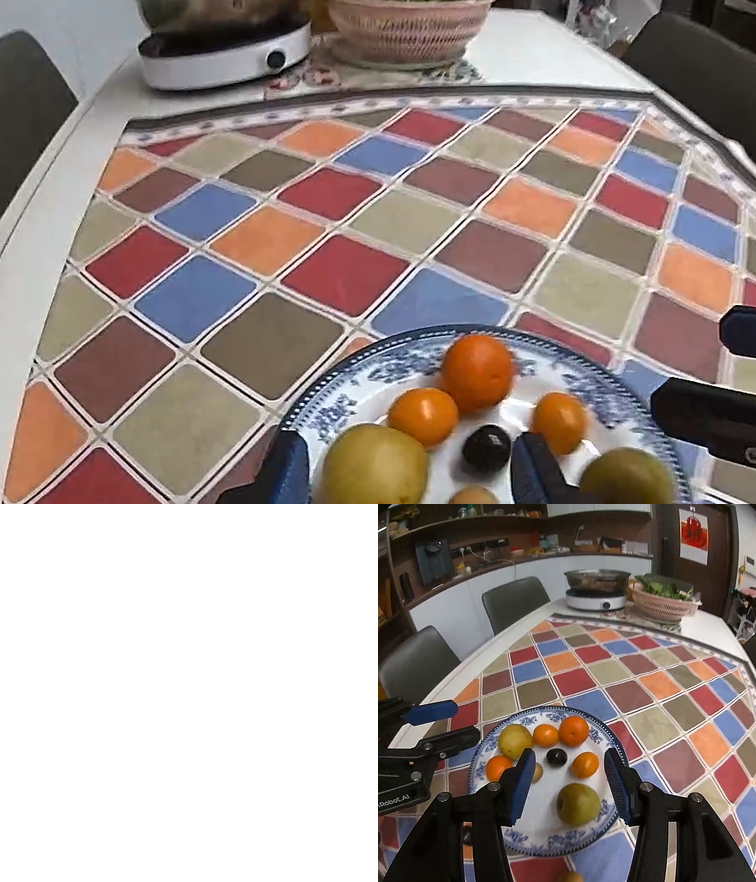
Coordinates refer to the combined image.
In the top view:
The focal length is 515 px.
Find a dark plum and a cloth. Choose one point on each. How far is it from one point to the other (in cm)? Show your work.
Dark plum: at (487, 446), depth ~ 23.8 cm
Cloth: at (349, 213), depth ~ 40.0 cm
Offset in the image plane ~ 16.5 cm
Depth offset = 40.0 - 23.8 = 16.2 cm
Straight-line distance = sqrt(offset in the image plane**2 + depth offset**2) = sqrt(16.5**2 + 16.2**2) = 23.1 cm
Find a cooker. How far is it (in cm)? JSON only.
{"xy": [223, 59], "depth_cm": 54.1}
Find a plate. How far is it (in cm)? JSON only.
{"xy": [333, 406], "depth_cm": 26.5}
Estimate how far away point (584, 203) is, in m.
0.427
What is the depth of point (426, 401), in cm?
24.7
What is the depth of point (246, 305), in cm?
32.8
